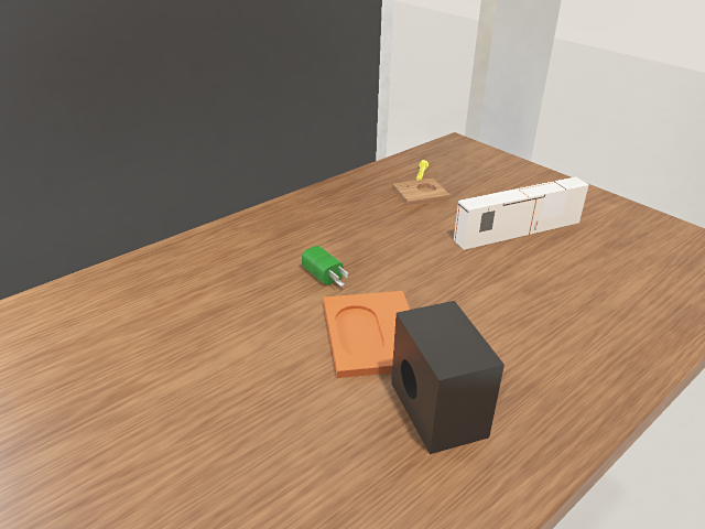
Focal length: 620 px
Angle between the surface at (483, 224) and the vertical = 0°
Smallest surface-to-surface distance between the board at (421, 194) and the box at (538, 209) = 3.8 in
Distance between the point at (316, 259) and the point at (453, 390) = 10.8 in
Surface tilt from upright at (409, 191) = 89°
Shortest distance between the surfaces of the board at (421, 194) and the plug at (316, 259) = 7.1 in
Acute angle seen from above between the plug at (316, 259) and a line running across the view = 53°
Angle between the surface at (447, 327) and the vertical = 90°
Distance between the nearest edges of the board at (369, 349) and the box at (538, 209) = 5.0 in
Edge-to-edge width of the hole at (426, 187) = 1.1 in
